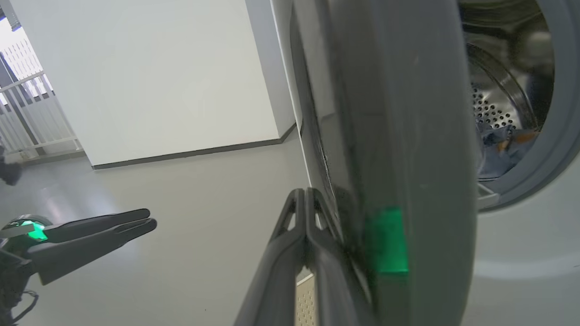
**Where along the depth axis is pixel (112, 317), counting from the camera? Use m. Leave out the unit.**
0.656

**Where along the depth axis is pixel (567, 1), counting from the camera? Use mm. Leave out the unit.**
158

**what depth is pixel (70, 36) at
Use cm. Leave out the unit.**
166.2

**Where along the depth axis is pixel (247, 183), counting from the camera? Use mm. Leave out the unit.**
1204

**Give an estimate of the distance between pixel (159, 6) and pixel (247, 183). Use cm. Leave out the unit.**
111.9

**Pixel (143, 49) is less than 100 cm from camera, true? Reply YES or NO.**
NO.

